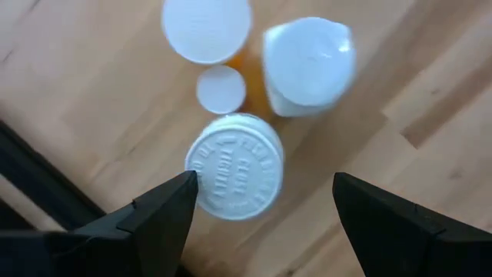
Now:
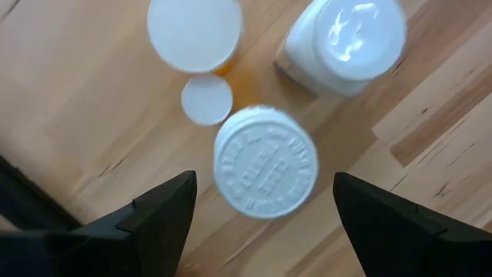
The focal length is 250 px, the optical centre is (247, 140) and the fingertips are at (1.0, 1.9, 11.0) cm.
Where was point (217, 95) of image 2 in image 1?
[229, 85]
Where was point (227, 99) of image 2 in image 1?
[238, 89]
